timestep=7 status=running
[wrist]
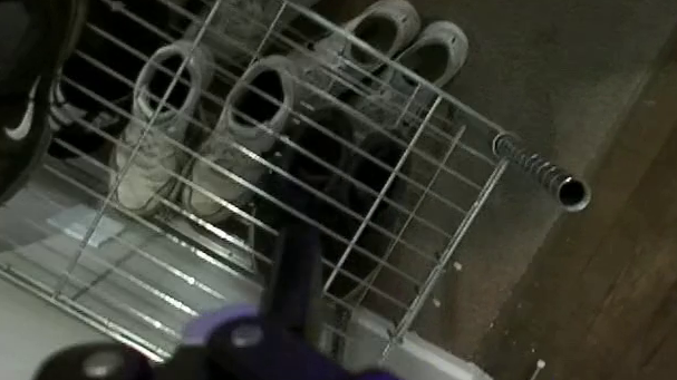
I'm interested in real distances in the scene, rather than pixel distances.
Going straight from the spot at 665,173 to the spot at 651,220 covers 0.091 m.
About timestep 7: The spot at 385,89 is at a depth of 1.081 m.
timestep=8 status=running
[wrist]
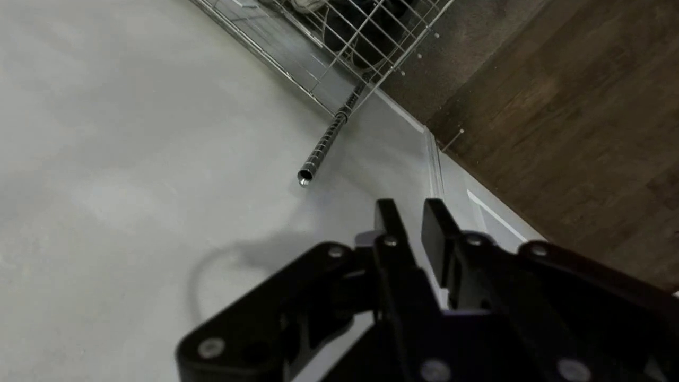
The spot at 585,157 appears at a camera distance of 1.406 m.
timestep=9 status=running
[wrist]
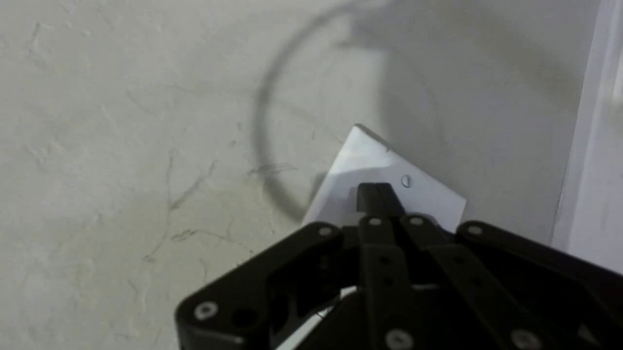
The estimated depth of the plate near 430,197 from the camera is 0.201 m.
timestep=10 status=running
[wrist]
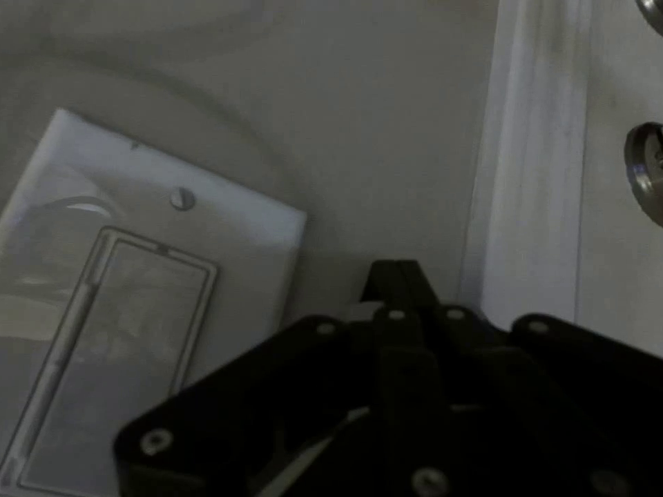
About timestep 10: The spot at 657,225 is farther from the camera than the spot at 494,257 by 0.049 m.
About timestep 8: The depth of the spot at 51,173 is 0.334 m.
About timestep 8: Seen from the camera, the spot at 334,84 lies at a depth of 0.959 m.
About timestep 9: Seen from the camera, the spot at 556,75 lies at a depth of 0.269 m.
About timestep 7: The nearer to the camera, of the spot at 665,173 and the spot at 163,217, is the spot at 163,217.
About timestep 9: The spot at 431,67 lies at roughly 0.230 m from the camera.
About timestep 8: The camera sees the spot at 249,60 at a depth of 0.750 m.
